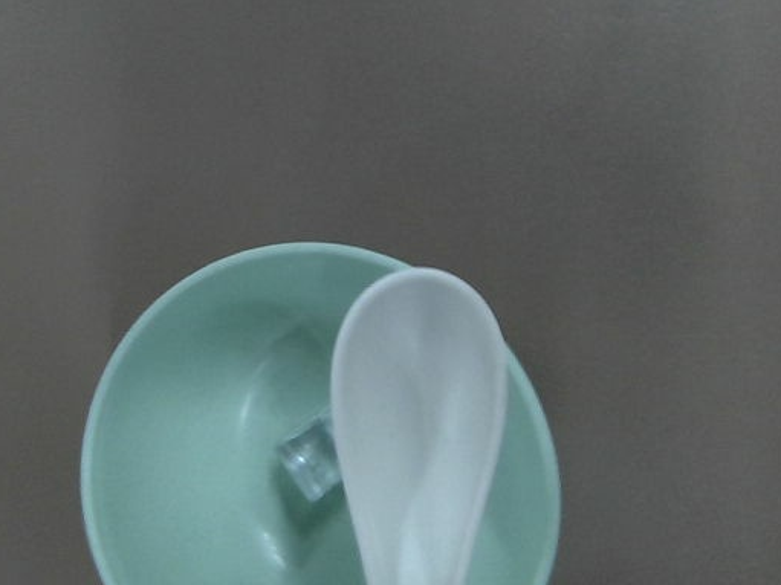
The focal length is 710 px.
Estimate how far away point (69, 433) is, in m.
0.267
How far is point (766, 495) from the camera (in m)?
0.225
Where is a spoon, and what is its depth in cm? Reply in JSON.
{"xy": [419, 355], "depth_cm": 17.8}
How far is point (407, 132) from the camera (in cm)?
25.0
